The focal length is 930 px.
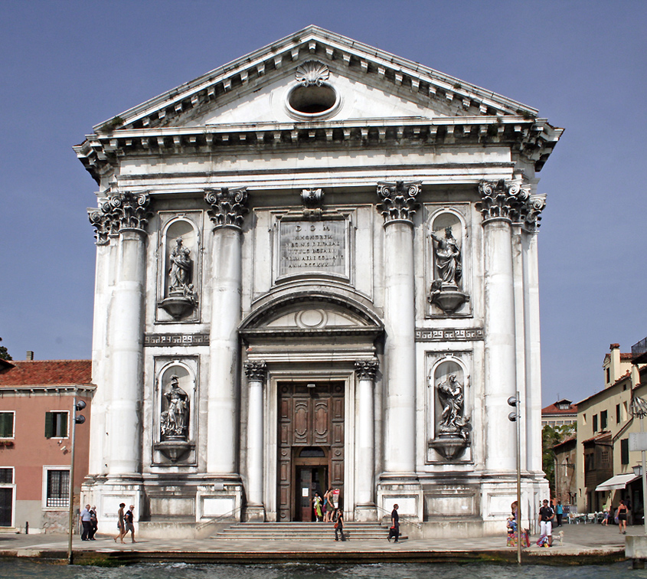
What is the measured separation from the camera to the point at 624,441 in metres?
55.4

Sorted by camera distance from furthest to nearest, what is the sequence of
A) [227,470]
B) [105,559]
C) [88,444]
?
[88,444], [227,470], [105,559]

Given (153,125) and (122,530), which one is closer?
(122,530)

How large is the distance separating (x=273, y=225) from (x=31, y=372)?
16.3 metres

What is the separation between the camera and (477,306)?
3491 cm

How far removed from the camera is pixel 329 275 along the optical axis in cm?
3547

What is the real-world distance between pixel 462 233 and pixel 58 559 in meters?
18.4

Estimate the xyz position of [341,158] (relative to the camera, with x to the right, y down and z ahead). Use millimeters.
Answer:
(679, -5034, 35906)

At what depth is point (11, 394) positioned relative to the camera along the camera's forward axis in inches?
1687

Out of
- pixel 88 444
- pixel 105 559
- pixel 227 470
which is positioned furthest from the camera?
pixel 88 444

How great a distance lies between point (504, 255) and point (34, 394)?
22268mm

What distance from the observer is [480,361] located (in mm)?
34469

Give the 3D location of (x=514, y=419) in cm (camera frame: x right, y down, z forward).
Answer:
(608, 414, 2970)

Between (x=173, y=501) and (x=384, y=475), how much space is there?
25.8 feet

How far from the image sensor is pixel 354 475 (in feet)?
112

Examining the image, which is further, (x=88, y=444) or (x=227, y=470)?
(x=88, y=444)

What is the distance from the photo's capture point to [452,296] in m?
34.5

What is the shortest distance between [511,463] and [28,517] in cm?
2141

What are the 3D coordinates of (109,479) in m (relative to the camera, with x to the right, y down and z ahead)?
(-7.87, 7.01, 34.31)

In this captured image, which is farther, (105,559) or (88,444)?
(88,444)

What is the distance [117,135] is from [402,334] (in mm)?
13433

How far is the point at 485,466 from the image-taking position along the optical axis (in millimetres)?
33406

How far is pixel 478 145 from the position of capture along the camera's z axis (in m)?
35.5
